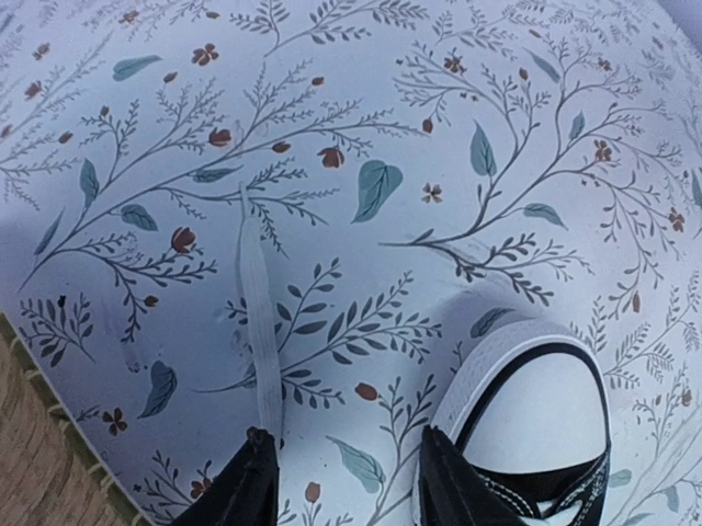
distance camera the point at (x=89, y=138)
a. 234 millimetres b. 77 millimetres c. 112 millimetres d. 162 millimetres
d
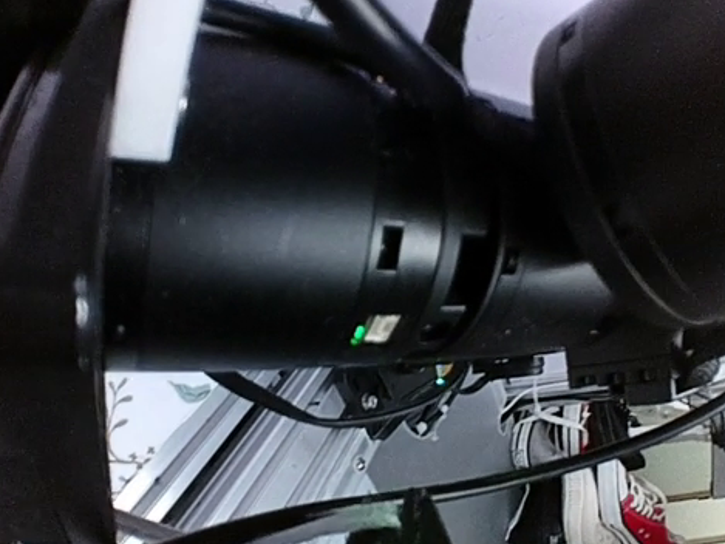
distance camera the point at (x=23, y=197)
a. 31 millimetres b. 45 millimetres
a
